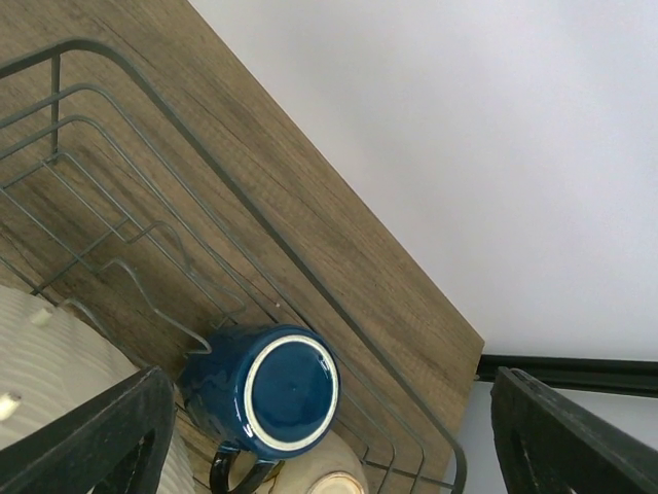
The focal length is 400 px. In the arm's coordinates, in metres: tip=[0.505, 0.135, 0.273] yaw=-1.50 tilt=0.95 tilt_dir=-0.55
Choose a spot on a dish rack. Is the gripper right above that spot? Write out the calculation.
Dish rack: at (134, 154)
Spot straight below the gripper: (124, 373)
Offset right in the picture ≈ -0.007 m (measured in the arm's xy plane; from this camera angle, the point appears right of the landing spot)
Offset up in the picture ≈ 0.168 m
Picture right, in the arm's axes = (cos(yaw), sin(yaw)) = (cos(-1.50), sin(-1.50)) = (0.071, -0.997)
Picture up, in the arm's axes = (-sin(yaw), cos(yaw)) = (0.997, 0.071)
Move = offset right × picture right + offset up × picture up = -0.007 × (0.071, -0.997) + 0.168 × (0.997, 0.071) = (0.167, 0.019) m
Target = tip + move = (0.505, 0.135) + (0.167, 0.019) = (0.672, 0.154) m
Length of the move = √(0.167² + 0.019²) = 0.168 m
Lined up (within 0.02 m)? 0.168 ≥ 0.02, so no
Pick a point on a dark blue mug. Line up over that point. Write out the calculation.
Dark blue mug: at (269, 389)
Spot straight below the gripper: (124, 373)
Offset right in the picture ≈ 0.071 m
Offset up in the picture ≈ -0.008 m
Picture right, in the arm's axes = (cos(yaw), sin(yaw)) = (cos(-1.50), sin(-1.50)) = (0.071, -0.997)
Picture up, in the arm's axes = (-sin(yaw), cos(yaw)) = (0.997, 0.071)
Move = offset right × picture right + offset up × picture up = 0.071 × (0.071, -0.997) + (-0.008) × (0.997, 0.071) = (-0.003, -0.071) m
Target = tip + move = (0.505, 0.135) + (-0.003, -0.071) = (0.502, 0.064) m
Length of the move = √((-0.003)² + (-0.071)²) = 0.071 m
Already lined up (within 0.02 m)? 0.071 ≥ 0.02, so no
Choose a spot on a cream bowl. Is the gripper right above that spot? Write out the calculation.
Cream bowl: at (329, 475)
Spot straight below the gripper: (124, 373)
Offset right in the picture ≈ 0.134 m
Offset up in the picture ≈ -0.070 m
Picture right, in the arm's axes = (cos(yaw), sin(yaw)) = (cos(-1.50), sin(-1.50)) = (0.071, -0.997)
Picture up, in the arm's axes = (-sin(yaw), cos(yaw)) = (0.997, 0.071)
Move = offset right × picture right + offset up × picture up = 0.134 × (0.071, -0.997) + (-0.070) × (0.997, 0.071) = (-0.060, -0.139) m
Target = tip + move = (0.505, 0.135) + (-0.060, -0.139) = (0.445, -0.004) m
Length of the move = √((-0.060)² + (-0.139)²) = 0.151 m
Lined up (within 0.02 m)? 0.151 ≥ 0.02, so no
